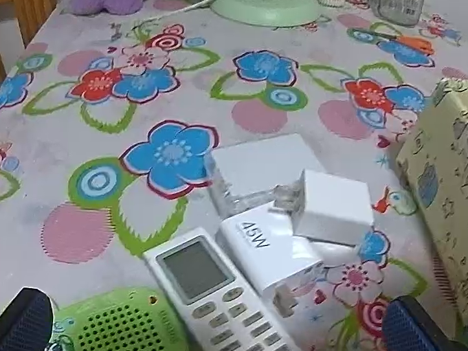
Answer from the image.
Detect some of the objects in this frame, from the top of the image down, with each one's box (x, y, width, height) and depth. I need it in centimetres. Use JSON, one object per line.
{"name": "white power adapter", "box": [292, 169, 81, 77], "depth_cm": 23.4}
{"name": "white power adapter", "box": [219, 204, 105, 97], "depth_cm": 24.7}

